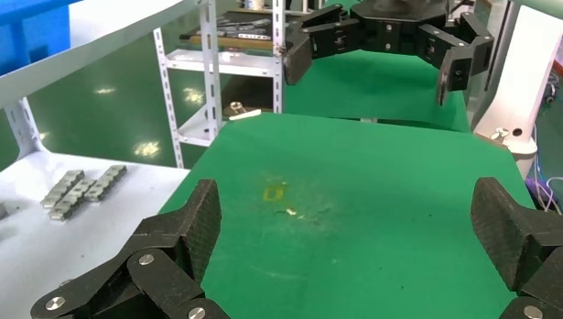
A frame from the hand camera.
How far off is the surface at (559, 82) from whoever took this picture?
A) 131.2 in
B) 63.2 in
A
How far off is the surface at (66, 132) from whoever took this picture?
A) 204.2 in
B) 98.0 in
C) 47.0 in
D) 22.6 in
B
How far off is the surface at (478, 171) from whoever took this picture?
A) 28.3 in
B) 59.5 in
A
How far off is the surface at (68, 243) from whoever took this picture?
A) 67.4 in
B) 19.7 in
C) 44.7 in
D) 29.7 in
D
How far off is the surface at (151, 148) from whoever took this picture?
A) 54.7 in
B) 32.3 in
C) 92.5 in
C
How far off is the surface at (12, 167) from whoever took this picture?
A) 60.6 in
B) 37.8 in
B
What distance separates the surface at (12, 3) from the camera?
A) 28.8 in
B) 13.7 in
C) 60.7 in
B
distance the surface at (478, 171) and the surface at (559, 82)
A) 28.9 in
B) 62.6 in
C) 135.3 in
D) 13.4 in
C
